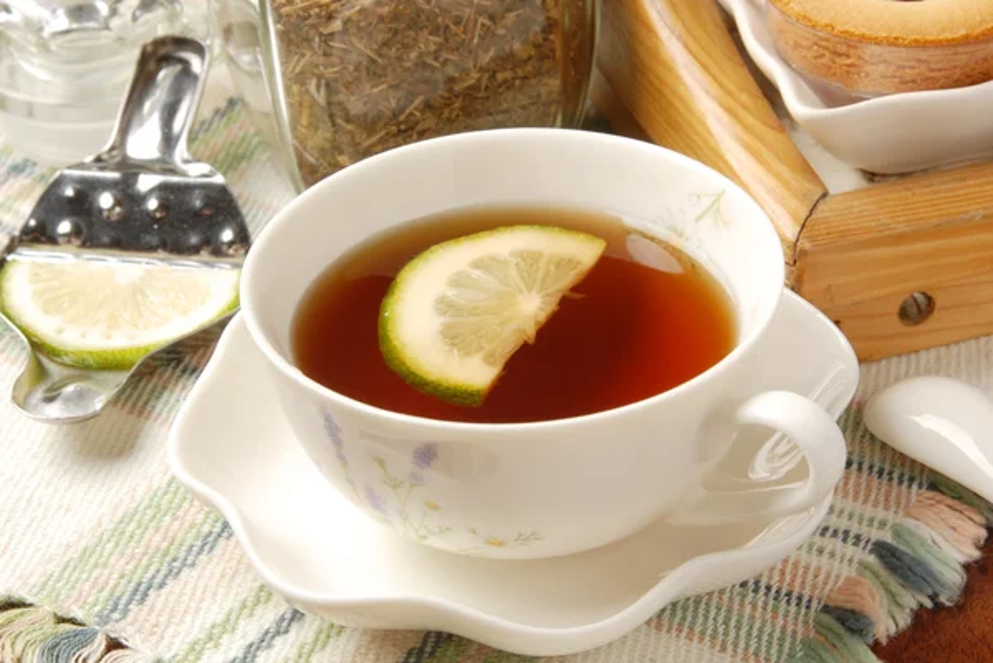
- Has the lemon slice floating in tea @ (479,305) got more than 30 cm of space between it and the camera?
- Yep.
- Judging from the image, how far is the white teacup @ (570,452) from the cup handle @ (775,498)?
- Around 5.9 cm.
- What depth does the camera see the white teacup at?
- Approximately 38.7 cm.
- What distance is the white saucer @ (457,586) from the camera at?
- Roughly 42.3 cm from the viewpoint.
- Tell me the distance from the viewpoint to the surface at (700,343).
- 44.6 cm.
- Looking at this photo, what's the depth of the cup handle @ (775,498)?
- I'd say 42.4 cm.
